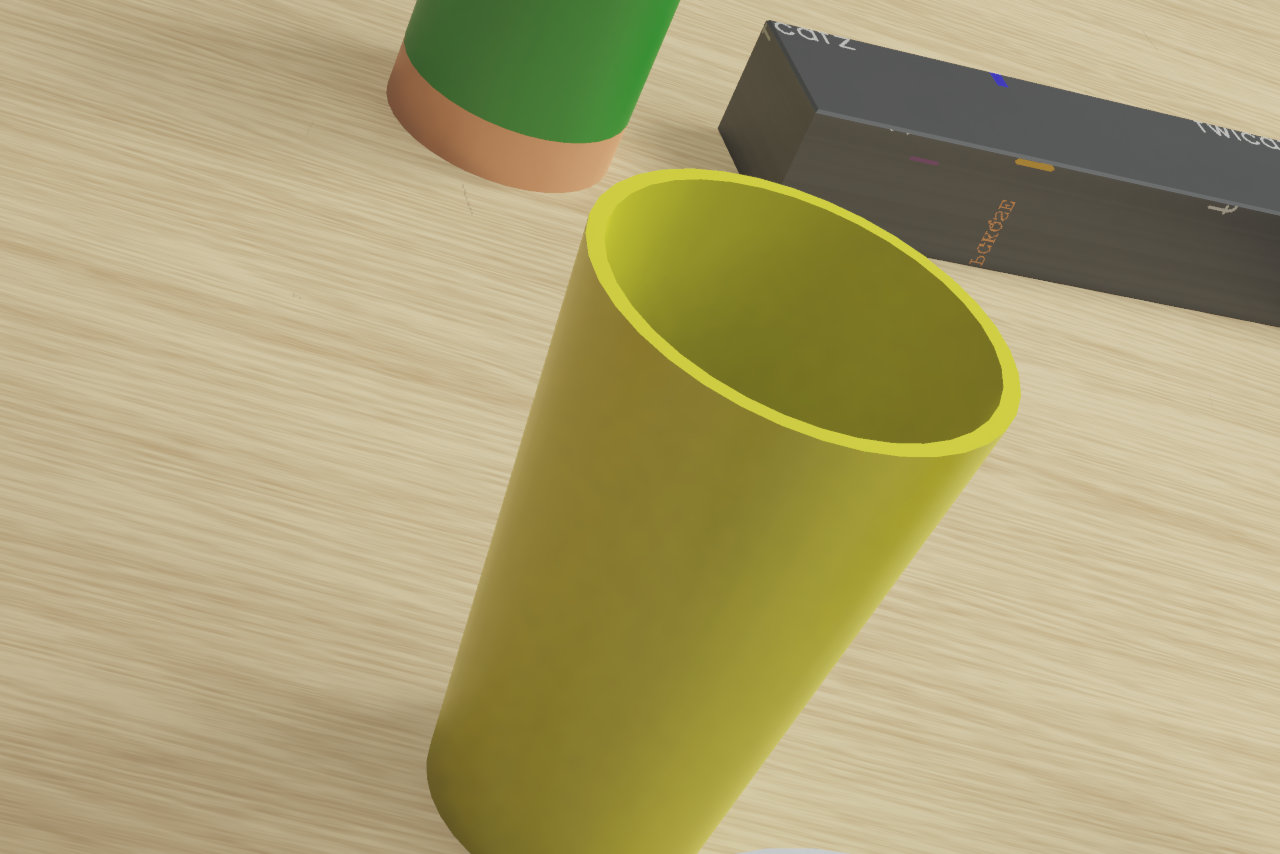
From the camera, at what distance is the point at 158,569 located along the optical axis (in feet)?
1.441

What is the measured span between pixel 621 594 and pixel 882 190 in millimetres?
286

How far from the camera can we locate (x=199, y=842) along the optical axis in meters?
0.391

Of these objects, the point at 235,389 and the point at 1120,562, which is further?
the point at 1120,562

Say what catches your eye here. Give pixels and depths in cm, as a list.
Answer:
- cup (704, 508): 35.3 cm

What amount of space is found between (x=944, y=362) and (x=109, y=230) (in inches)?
8.20

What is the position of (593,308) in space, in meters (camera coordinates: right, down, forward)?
(-0.007, -0.017, 0.356)

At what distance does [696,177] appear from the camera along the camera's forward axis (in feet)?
1.284

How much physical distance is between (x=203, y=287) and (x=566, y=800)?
0.561 feet

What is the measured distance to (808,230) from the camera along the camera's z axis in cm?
40.1

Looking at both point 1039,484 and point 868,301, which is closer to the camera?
point 868,301

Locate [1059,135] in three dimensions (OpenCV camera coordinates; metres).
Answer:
(0.113, -0.079, 0.655)

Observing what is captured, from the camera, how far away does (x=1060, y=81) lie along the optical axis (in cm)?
78.6

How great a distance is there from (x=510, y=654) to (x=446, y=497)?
103 mm

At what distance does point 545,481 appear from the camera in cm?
37.3

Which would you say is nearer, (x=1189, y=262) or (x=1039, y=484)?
(x=1039, y=484)

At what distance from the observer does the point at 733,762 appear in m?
0.393

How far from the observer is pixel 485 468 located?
1.643 feet
